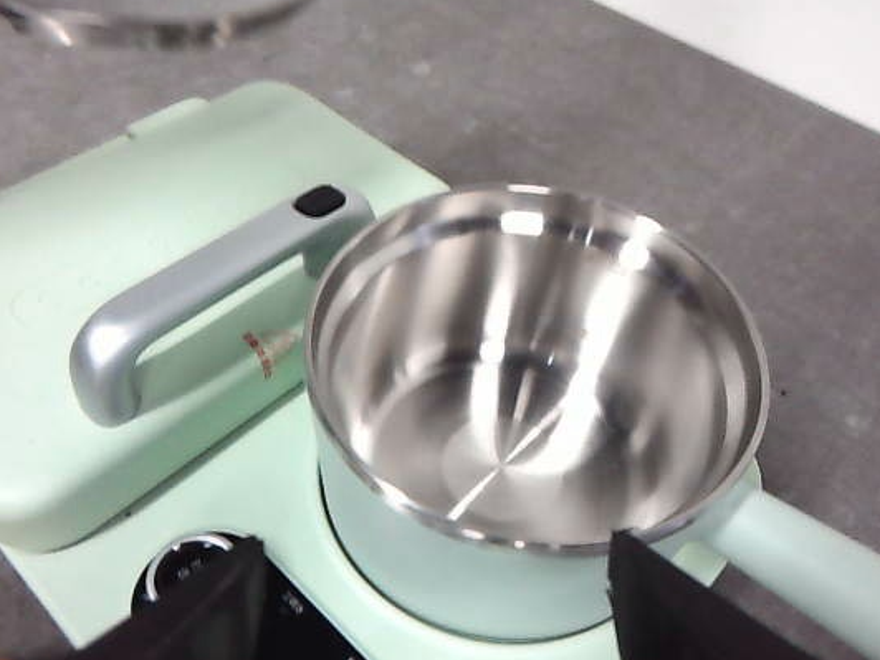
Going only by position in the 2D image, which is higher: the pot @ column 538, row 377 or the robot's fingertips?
The pot @ column 538, row 377.
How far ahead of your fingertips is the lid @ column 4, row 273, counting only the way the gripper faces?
Approximately 21.4 centimetres.
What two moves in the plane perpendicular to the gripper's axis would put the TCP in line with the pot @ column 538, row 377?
4.5 centimetres right, then 4.4 centimetres down.
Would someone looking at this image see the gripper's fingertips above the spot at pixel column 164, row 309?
No.
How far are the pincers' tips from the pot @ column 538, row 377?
Approximately 20.8 centimetres.
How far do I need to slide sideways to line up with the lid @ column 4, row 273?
18.6 centimetres left.
